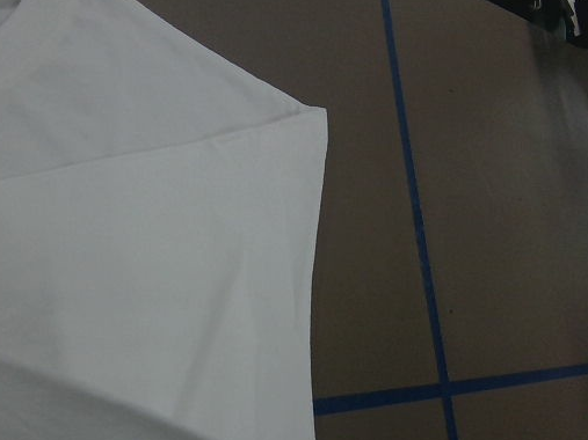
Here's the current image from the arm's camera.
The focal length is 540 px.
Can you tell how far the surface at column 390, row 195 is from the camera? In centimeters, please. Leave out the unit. 42.1
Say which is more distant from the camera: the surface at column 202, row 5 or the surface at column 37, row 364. surface at column 202, row 5
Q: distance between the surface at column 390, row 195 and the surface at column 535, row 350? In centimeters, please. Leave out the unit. 19.8
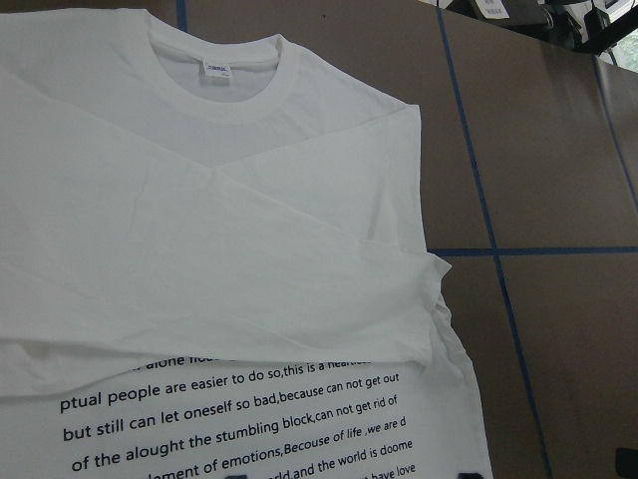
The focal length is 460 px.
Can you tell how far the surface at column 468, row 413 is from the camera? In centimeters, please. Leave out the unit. 52.2
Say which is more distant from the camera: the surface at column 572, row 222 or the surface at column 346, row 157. surface at column 572, row 222
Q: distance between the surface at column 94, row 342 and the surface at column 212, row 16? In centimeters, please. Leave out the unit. 37.2
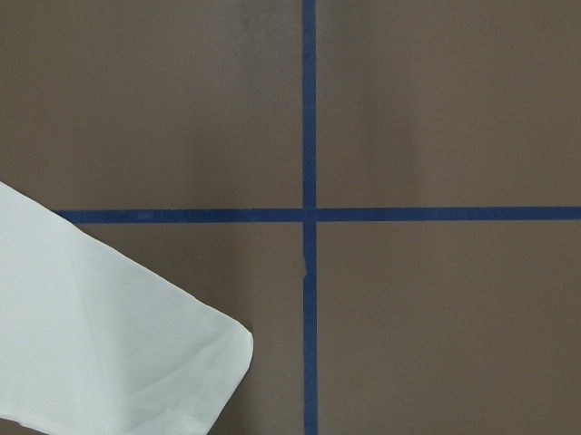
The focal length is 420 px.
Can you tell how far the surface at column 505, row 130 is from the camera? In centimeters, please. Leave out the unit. 30.8
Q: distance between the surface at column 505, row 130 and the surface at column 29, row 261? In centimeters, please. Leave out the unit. 36.1
